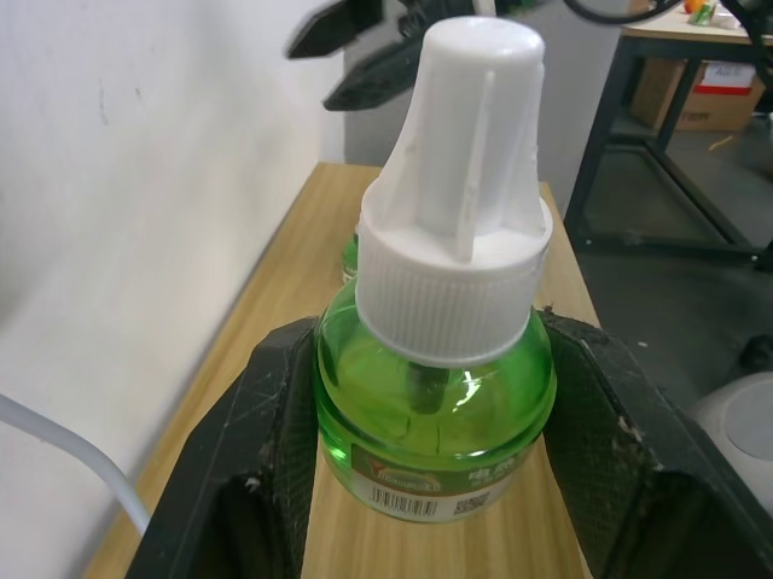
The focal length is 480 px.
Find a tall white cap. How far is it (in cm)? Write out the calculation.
Location: (457, 223)
Opposite edges: (374, 181), (542, 201)
Size in pixels = √((542 - 374)² + (201 - 181)²) = 169 px
Physical size ≈ 2.2 cm
Distance = focal length · physical size / size in pixels = 480 · 2.2 / 169 = 6.2 cm
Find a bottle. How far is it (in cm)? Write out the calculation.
Location: (436, 374)
Opposite edges: (426, 32), (438, 521)
Size in pixels = √((438 - 426)² + (521 - 32)²) = 489 px
Physical size ≈ 7.3 cm
Distance = focal length · physical size / size in pixels = 480 · 7.3 / 489 = 7.2 cm
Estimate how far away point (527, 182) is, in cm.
6.1
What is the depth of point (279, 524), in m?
0.062
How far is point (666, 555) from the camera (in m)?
0.061
